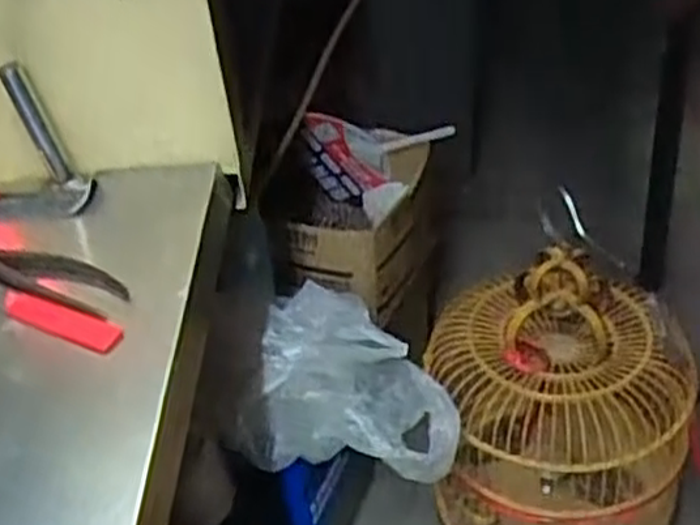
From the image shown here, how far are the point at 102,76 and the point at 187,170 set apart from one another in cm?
11.0

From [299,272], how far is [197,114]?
55.4 cm

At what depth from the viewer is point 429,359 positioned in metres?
1.207

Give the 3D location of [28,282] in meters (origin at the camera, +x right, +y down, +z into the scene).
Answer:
(-0.247, 0.016, 0.694)

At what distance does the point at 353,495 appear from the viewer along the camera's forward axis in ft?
4.627

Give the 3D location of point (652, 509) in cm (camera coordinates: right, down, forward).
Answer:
(39.3, 32.2, 118.4)

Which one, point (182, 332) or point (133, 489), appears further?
point (182, 332)

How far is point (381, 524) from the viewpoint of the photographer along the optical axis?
4.740 feet

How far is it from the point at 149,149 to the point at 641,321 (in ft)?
2.277

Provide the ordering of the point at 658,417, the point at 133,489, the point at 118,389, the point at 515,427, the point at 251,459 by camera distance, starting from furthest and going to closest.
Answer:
the point at 515,427
the point at 658,417
the point at 251,459
the point at 118,389
the point at 133,489

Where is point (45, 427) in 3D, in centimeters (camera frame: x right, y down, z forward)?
(-20.5, 11.1, 60.6)

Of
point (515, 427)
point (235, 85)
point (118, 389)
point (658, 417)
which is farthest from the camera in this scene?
point (515, 427)

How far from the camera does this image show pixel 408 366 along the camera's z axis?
107.8cm

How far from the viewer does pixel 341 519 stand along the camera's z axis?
141.8cm

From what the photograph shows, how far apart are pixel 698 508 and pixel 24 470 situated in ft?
4.048

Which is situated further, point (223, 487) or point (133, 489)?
point (223, 487)

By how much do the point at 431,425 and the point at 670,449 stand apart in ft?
1.184

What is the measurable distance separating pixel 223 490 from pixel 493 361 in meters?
0.366

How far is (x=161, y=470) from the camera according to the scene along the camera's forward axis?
551 millimetres

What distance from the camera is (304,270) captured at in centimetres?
130.2

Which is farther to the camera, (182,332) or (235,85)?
(235,85)

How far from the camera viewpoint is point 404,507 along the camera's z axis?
56.85 inches

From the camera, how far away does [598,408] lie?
1.116m
